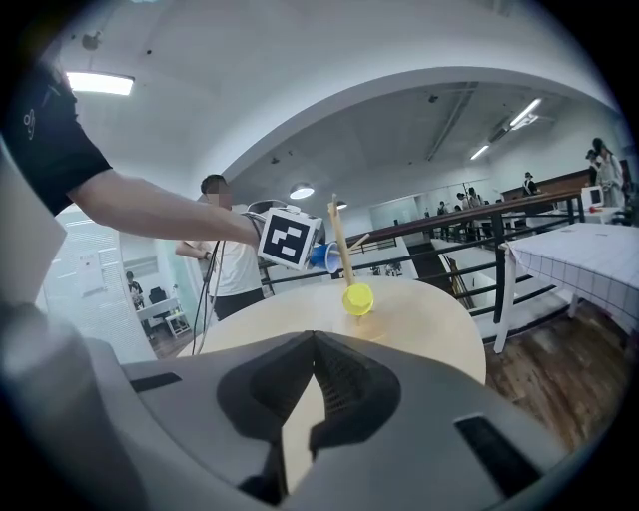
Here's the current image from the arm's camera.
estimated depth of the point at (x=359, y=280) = 80.4 centimetres
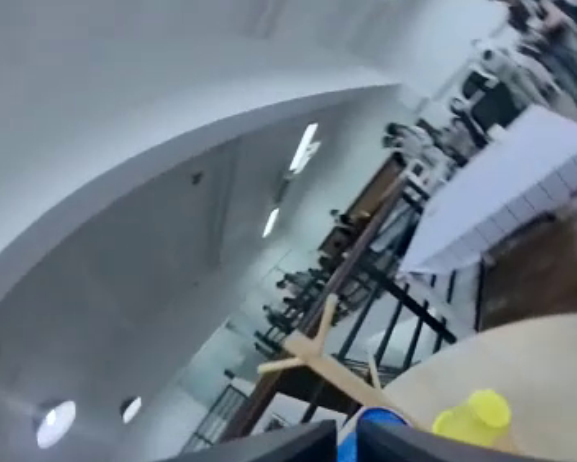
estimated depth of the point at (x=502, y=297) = 135.6 centimetres
